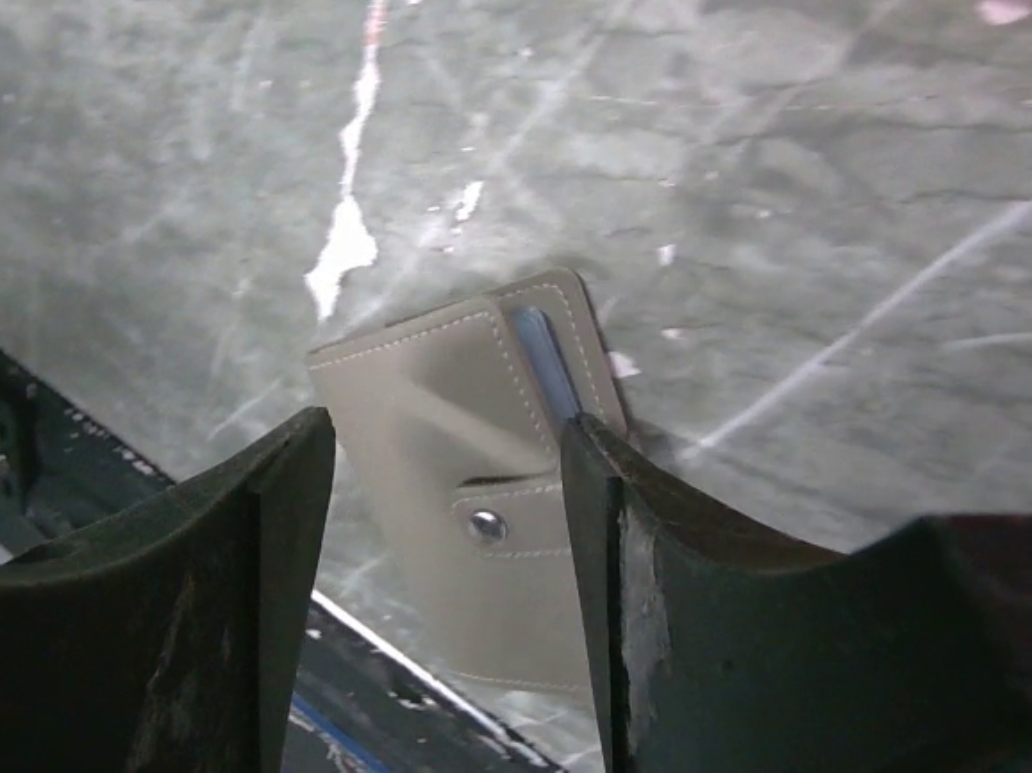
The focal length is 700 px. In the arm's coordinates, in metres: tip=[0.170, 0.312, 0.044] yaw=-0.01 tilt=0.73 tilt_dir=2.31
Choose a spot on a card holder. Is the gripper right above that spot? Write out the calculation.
Card holder: at (447, 420)
Spot straight below the gripper: (500, 388)
Offset right in the picture ≈ -0.015 m
Offset up in the picture ≈ -0.012 m
Picture right, in the arm's axes = (cos(yaw), sin(yaw)) = (cos(-0.01), sin(-0.01)) = (1.000, -0.010)
Picture up, in the arm's axes = (-sin(yaw), cos(yaw)) = (0.010, 1.000)
Move = offset right × picture right + offset up × picture up = -0.015 × (1.000, -0.010) + (-0.012) × (0.010, 1.000) = (-0.015, -0.012) m
Goal = tip + move = (0.170, 0.312) + (-0.015, -0.012) = (0.155, 0.300) m
Distance to move = √((-0.015)² + (-0.012)²) = 0.019 m
Lined up (within 0.02 m)? 0.019 < 0.02, so yes
